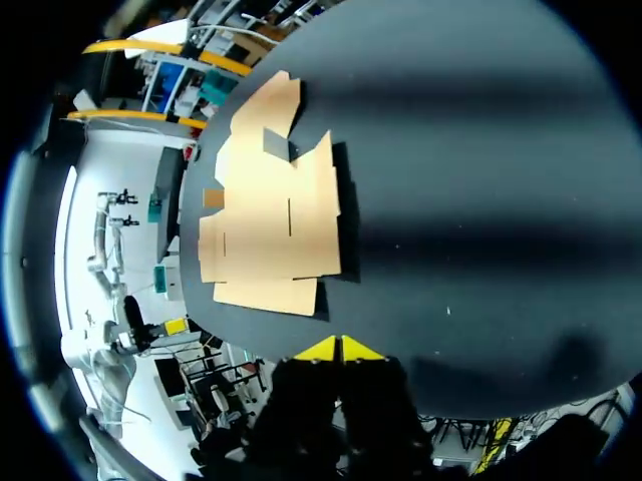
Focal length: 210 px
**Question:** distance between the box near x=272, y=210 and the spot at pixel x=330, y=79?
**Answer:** 7.6 inches

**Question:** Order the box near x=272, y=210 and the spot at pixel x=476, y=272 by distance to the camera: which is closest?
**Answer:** the spot at pixel x=476, y=272

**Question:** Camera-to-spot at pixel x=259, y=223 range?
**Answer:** 10.7 inches

